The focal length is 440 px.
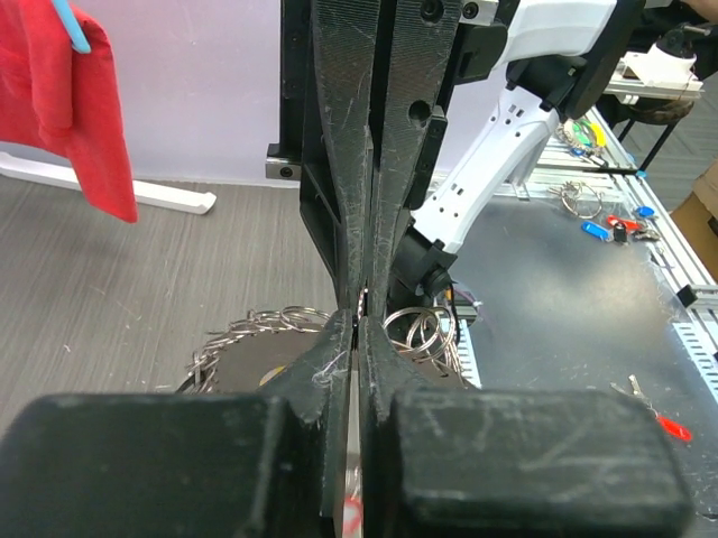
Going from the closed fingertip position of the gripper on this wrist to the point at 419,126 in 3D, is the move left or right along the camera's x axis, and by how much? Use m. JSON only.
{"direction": "right", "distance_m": 0.023}

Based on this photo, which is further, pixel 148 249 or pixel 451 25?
pixel 148 249

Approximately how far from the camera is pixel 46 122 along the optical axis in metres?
0.426

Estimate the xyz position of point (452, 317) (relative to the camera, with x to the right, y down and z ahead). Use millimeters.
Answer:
(128, 64, 604)

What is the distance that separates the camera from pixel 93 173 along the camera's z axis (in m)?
0.502

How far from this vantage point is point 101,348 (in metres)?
0.553

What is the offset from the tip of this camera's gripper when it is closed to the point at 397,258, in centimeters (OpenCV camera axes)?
(4.9, -3.2, 39.2)

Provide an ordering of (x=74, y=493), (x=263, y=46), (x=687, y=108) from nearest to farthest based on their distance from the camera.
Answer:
(x=74, y=493) < (x=263, y=46) < (x=687, y=108)

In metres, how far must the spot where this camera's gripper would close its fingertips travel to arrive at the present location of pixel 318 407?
0.079

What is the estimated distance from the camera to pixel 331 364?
0.097m

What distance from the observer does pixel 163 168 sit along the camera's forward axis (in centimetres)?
79.0

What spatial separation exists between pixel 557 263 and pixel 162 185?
0.690m

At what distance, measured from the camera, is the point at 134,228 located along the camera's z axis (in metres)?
0.683

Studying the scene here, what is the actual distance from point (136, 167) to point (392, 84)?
2.541 feet

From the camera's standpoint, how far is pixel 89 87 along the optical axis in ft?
1.349

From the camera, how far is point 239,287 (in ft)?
2.086

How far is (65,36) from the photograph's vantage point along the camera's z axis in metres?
0.359

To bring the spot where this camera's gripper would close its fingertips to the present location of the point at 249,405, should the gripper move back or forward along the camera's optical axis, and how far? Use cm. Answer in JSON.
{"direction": "back", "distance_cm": 11.3}

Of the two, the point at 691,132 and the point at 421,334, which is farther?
the point at 691,132

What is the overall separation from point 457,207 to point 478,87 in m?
0.323

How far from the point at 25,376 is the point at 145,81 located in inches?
17.79

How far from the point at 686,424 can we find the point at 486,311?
29.3 cm

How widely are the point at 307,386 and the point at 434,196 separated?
463 millimetres

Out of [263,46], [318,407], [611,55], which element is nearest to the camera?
[318,407]

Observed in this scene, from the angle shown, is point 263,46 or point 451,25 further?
point 263,46

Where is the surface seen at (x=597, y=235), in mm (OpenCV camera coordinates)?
(429, -63, 786)

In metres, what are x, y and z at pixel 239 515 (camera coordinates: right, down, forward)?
(-0.009, 0.018, 0.033)
